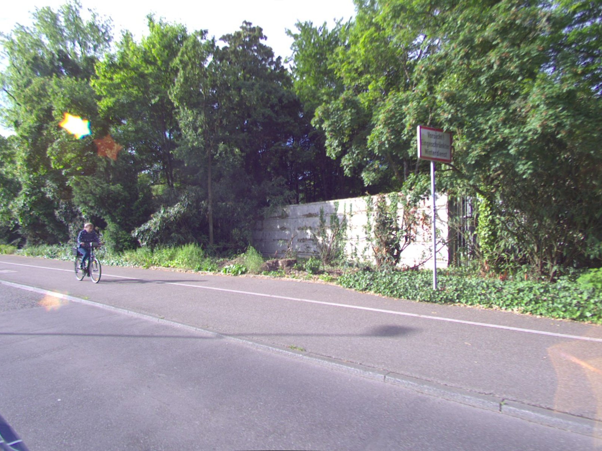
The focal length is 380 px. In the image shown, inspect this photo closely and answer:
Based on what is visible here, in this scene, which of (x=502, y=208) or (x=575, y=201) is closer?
(x=575, y=201)

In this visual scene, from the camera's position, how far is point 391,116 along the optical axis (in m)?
7.48

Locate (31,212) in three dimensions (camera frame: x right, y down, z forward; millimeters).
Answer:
(-15872, -736, 21275)

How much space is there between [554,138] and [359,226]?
28.2 ft

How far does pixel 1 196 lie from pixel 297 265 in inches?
938

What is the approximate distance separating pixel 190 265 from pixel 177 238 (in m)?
3.35

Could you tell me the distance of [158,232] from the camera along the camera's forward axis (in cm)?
1750

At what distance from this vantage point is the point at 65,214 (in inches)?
792

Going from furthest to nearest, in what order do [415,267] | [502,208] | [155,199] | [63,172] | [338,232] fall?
[63,172], [155,199], [338,232], [502,208], [415,267]

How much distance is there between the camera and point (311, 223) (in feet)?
53.8

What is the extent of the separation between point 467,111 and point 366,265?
11.6 ft

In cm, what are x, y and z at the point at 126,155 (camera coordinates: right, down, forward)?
(-817, -316, 1710)

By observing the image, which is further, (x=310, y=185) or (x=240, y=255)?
(x=310, y=185)

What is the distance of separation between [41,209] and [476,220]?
85.7ft

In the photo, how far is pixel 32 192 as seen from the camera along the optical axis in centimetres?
2077

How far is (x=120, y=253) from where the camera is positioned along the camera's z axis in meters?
15.5

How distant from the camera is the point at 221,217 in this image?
2046 centimetres

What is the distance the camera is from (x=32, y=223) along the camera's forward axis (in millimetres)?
25396

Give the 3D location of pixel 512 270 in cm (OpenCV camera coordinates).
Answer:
(364, 75, 671)

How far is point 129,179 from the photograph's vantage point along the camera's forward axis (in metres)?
17.2

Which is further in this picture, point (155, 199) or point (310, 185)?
point (310, 185)

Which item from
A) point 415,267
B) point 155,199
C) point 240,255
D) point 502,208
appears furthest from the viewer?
point 155,199

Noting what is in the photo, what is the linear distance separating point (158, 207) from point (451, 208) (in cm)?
1081
